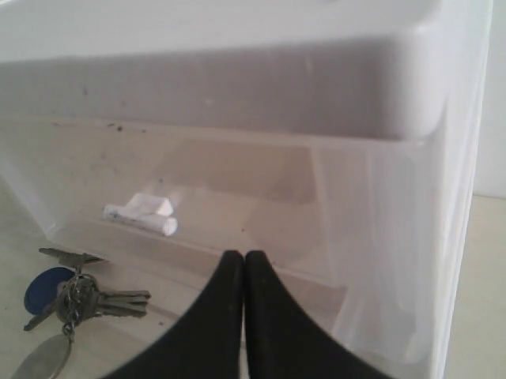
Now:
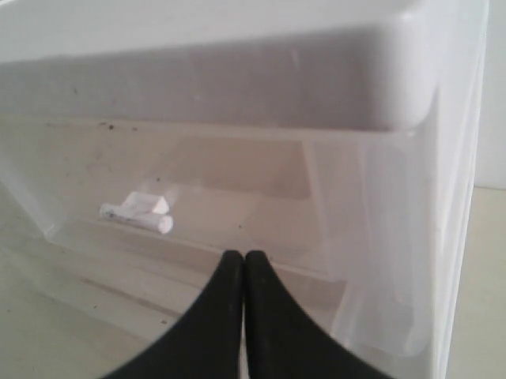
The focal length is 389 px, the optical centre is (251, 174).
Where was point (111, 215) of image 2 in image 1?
[114, 215]
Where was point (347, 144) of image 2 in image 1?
[355, 151]
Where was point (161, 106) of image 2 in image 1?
[171, 109]
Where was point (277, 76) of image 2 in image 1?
[290, 83]
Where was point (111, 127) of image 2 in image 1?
[119, 128]
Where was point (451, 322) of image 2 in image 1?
[449, 329]
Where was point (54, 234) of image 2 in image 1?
[56, 233]
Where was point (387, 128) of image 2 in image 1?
[397, 137]
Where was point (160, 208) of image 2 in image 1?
[164, 210]
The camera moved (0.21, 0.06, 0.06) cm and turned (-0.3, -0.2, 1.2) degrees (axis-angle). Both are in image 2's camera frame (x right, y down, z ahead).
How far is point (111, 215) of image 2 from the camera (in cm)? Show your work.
Match in image 1: (114, 215)
Lens distortion: small
Without the rotation = (114, 215) rotated by (0.3, 0.2, -1.2) degrees = (116, 216)
Shift in x = 116 - 111 = 5 px, too small to triangulate
Depth ≈ 13.1 cm
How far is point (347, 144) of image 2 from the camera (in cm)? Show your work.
Match in image 1: (355, 151)
Lens distortion: small
Without the rotation = (355, 151) rotated by (0.3, 0.2, -1.2) degrees = (356, 147)
Shift in x = 356 - 347 = 9 px, too small to triangulate
Depth ≈ 7.8 cm
